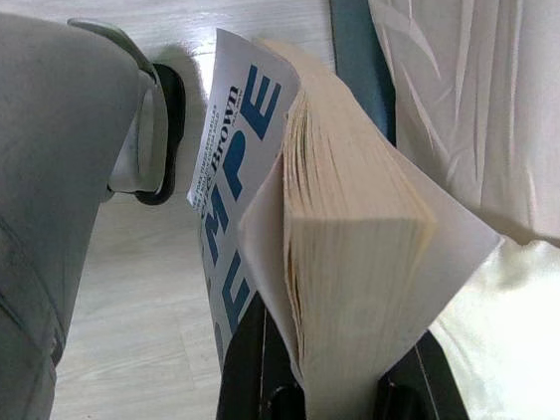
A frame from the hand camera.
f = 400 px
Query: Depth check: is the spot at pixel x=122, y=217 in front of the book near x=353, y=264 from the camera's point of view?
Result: No
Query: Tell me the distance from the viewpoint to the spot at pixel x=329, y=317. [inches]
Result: Somewhere near 2.4 in.
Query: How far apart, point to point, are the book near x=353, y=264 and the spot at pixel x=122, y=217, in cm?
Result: Roughly 62.1 cm.
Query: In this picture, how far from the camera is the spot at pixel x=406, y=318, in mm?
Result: The spot at pixel x=406, y=318 sits about 64 mm away.
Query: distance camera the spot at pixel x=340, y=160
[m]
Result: 0.073 m or so.
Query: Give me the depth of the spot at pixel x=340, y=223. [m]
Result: The depth is 0.059 m.
